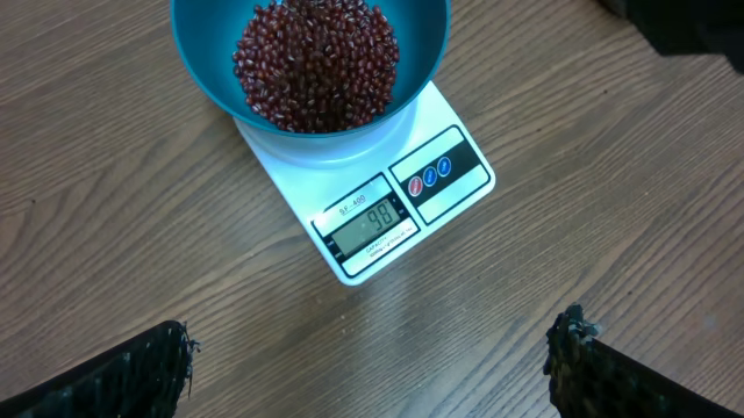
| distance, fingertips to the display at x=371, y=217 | 0.20 m. |
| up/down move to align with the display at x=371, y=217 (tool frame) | Down by 0.06 m. |
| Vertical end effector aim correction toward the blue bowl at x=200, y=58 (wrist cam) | Up. |
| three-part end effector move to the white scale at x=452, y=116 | Right by 0.06 m, up by 0.01 m, forward by 0.24 m. |
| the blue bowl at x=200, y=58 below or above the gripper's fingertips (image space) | Above. |
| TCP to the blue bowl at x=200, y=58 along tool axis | 0.18 m. |
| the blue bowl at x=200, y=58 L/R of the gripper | Left. |
